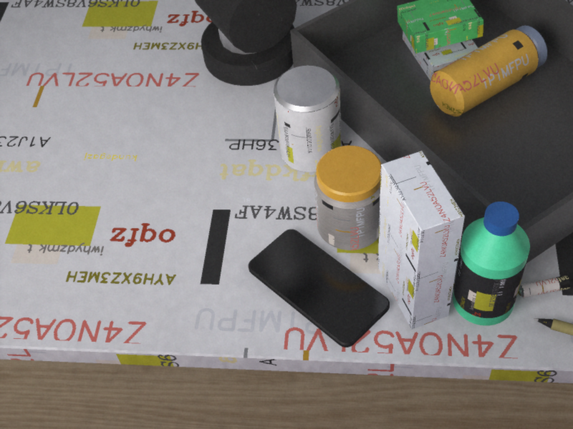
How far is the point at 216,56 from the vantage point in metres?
1.070

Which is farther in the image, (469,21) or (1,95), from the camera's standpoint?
(1,95)

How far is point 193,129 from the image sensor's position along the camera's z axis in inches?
41.00

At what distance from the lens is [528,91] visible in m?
1.036

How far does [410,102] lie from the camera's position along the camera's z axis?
3.406 ft

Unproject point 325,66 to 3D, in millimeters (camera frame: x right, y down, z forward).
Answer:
(47, -180, 996)

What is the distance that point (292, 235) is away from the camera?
0.918 meters

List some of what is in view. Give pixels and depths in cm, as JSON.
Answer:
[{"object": "can", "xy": [307, 116], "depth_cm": 90.3}, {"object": "bottle", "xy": [490, 266], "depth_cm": 76.0}]

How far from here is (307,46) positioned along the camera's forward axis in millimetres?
1011

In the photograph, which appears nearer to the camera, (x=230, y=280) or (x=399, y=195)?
(x=399, y=195)

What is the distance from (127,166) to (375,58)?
35.8 cm

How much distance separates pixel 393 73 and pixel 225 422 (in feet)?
2.762

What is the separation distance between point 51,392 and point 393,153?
3.401ft

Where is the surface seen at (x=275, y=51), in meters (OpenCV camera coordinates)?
(-0.014, -0.213, 1.068)

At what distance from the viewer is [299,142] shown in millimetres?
939

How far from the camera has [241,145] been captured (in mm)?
1018

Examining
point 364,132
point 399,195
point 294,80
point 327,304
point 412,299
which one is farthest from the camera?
point 364,132

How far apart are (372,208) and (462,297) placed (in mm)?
128
